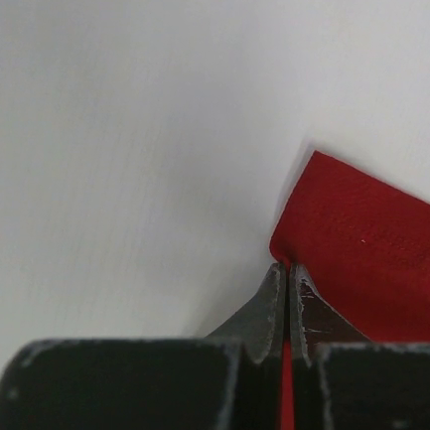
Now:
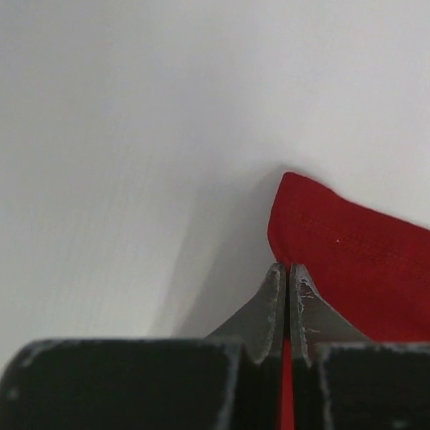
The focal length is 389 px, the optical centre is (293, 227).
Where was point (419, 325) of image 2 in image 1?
out of view
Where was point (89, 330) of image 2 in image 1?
hidden
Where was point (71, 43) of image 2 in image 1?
[8, 3]
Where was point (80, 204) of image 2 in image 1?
[34, 204]
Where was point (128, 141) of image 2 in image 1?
[87, 128]
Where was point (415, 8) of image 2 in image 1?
out of view
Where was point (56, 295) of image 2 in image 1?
[11, 312]
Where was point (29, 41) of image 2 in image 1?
out of view
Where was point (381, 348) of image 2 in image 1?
on the gripper
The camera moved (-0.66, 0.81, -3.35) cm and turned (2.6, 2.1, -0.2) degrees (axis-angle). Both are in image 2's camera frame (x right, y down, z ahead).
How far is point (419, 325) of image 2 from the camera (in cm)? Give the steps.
Same point in image 1: out of view, so can't triangulate
Depth ≈ 17.0 cm
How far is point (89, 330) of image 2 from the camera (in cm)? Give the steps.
Same point in image 1: hidden, so can't triangulate
Depth ≈ 18.3 cm
